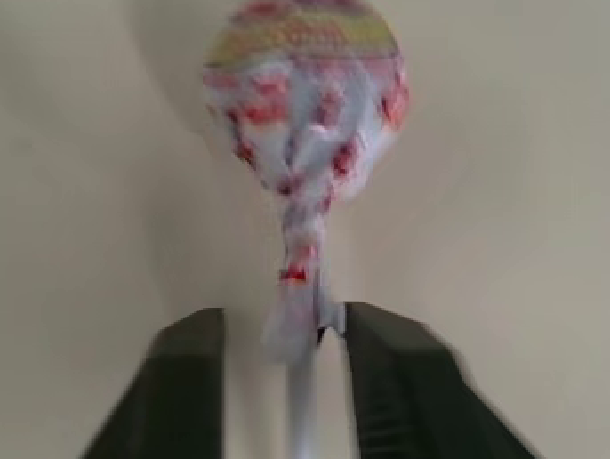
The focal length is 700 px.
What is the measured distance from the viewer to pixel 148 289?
0.10 metres

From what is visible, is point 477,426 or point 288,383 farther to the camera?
point 288,383

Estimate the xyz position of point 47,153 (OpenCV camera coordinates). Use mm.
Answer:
(-38, -11, 101)

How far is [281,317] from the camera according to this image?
0.09m

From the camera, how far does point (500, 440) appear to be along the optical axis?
0.229 feet

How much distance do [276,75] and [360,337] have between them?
3.4cm

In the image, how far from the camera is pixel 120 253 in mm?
102

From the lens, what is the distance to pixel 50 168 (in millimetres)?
101

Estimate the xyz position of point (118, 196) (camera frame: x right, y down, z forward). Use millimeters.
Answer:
(-28, -5, 103)

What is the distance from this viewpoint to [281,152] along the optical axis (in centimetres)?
9.1

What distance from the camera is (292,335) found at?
9.3 centimetres

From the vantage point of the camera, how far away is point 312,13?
9.5cm

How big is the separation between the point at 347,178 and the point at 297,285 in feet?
0.05

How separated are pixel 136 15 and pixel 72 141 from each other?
0.84 inches

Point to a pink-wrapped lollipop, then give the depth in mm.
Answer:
[305, 70], 90 mm
